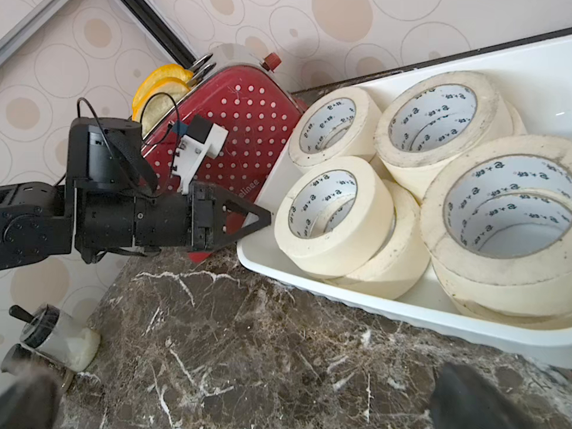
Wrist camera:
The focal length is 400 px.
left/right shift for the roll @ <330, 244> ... right 69 mm
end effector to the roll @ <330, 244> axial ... 215 mm
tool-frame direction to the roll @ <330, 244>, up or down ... down
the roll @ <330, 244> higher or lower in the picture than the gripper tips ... higher
